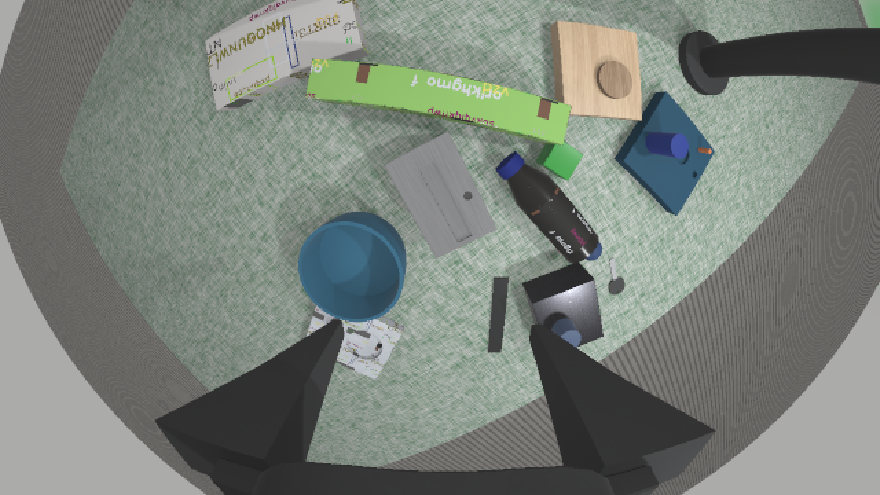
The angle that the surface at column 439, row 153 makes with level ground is 1°.
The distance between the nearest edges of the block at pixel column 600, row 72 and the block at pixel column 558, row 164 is 2.7 cm.
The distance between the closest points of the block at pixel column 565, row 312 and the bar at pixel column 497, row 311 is 1.8 cm.
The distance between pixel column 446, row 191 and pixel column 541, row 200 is 9.9 cm.
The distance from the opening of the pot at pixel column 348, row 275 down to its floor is 5.0 cm.
